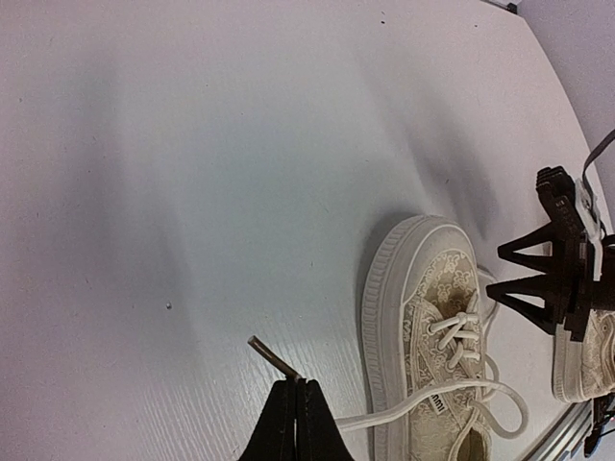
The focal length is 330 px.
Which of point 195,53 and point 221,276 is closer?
point 221,276

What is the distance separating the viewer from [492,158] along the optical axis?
343mm

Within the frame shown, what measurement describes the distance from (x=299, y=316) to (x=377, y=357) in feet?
0.21

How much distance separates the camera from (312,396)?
0.260 ft

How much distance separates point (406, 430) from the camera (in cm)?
19.0

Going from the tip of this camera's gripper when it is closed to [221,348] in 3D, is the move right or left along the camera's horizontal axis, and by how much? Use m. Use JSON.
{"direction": "left", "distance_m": 0.055}

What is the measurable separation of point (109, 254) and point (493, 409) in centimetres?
39.7

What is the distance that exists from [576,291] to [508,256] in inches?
3.71

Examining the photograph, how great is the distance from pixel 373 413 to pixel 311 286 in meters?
0.11

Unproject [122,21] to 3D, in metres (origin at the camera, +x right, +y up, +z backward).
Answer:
(-0.169, 0.194, -0.239)

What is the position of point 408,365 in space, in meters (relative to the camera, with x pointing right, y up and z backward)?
(0.074, -0.095, -0.199)

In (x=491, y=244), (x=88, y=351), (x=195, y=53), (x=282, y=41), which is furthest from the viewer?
(x=491, y=244)

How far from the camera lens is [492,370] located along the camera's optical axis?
28.3 cm

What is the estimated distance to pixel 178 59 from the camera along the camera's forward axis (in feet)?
0.82

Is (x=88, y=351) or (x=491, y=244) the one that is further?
(x=491, y=244)

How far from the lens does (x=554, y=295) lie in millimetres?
200

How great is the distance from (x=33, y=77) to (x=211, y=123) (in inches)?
7.09

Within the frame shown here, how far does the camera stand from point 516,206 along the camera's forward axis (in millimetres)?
341

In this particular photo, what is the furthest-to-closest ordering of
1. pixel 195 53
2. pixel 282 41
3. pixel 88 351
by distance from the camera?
pixel 282 41 > pixel 195 53 > pixel 88 351

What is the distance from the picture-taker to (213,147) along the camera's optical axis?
0.24 m

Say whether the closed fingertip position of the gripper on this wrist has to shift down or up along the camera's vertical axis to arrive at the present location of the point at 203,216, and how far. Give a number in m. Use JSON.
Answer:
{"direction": "up", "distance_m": 0.058}

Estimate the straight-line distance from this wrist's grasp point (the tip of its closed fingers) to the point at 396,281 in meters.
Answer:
0.14

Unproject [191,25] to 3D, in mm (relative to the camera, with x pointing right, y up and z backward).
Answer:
(-102, 189, -259)

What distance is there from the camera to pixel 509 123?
14.78 inches

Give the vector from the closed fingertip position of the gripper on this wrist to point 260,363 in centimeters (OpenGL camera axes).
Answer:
(-2.8, -4.8, -12.6)

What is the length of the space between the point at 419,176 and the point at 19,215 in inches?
13.68

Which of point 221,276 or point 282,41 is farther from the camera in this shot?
point 282,41
